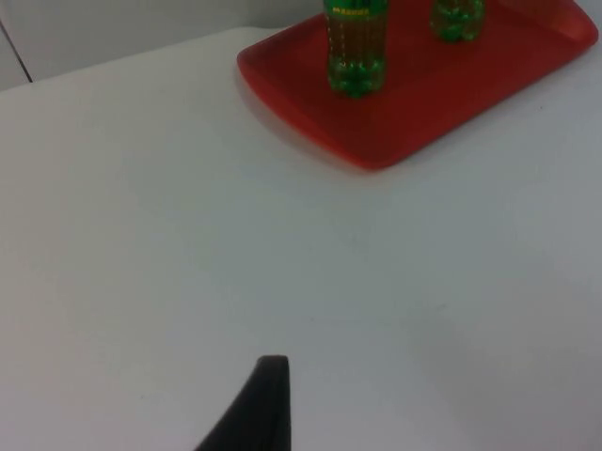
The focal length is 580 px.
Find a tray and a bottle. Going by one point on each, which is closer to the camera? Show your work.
Tray: pixel (442, 84), depth ≈ 63.9 cm
Bottle: pixel (356, 23), depth ≈ 56.4 cm
Compare the depths: 56.4 < 63.9
Answer: bottle
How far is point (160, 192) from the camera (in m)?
0.56
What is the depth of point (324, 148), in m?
0.59
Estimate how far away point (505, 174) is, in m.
0.55
